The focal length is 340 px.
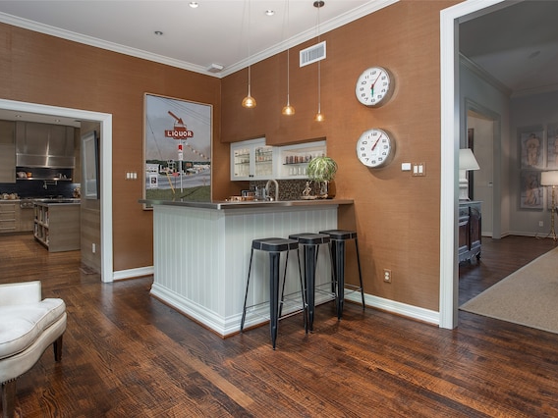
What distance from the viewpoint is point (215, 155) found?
576 centimetres

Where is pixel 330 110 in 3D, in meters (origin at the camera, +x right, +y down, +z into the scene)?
(0.60, -1.16, 4.03)

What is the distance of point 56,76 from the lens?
4.20m

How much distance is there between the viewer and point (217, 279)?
118 inches

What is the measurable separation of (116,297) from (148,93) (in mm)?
2908

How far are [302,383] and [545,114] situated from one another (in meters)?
9.48

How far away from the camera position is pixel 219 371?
2310 mm

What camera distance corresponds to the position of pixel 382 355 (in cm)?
254

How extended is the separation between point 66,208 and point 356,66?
6370 millimetres

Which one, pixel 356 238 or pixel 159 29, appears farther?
pixel 159 29

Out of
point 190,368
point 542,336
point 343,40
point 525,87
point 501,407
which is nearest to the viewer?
point 501,407

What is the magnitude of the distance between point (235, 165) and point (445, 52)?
12.1 ft

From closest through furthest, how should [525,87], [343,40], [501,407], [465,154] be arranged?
[501,407] → [343,40] → [465,154] → [525,87]

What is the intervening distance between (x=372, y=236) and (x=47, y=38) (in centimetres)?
453

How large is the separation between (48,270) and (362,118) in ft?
16.9

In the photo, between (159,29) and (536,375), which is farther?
(159,29)

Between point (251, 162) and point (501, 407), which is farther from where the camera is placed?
point (251, 162)

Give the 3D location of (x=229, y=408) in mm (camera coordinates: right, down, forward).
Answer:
(-278, 1117, 1906)

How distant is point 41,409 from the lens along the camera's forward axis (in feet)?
6.17

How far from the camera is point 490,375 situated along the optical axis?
7.42 ft

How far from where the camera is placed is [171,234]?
3.64 metres

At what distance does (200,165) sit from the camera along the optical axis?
5.58 meters

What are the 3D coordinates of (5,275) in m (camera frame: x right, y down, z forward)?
(-4.01, 0.97, 4.94)
